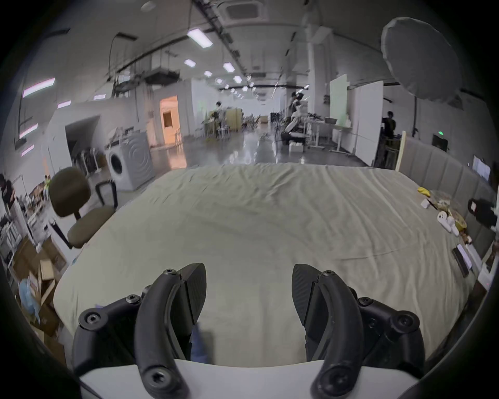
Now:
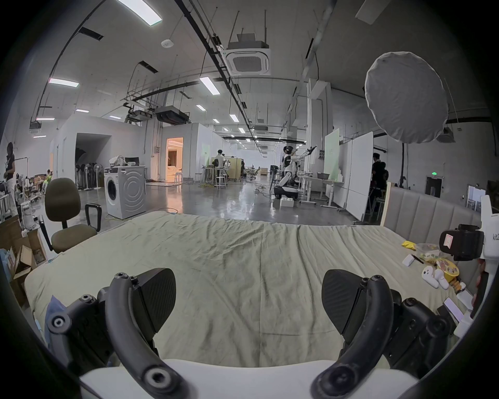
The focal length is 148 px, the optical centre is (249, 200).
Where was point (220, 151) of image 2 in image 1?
[218, 103]
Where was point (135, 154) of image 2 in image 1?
[129, 125]
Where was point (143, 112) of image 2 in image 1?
[129, 81]
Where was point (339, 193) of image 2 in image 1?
[347, 138]
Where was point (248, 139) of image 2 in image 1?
[244, 88]
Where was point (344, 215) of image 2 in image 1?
[353, 160]
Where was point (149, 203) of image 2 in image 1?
[155, 168]
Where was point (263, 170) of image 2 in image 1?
[263, 118]
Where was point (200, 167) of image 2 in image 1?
[199, 122]
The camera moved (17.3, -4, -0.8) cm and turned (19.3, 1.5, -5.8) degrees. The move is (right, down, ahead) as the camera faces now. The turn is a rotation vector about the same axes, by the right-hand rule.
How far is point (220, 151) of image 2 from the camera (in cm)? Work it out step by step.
In image 1: (218, 103)
Lens distortion: too large to triangulate
Depth ≈ 664.8 cm
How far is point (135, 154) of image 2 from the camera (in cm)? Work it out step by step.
In image 1: (129, 125)
Lens distortion: too large to triangulate
Depth ≈ 567.1 cm
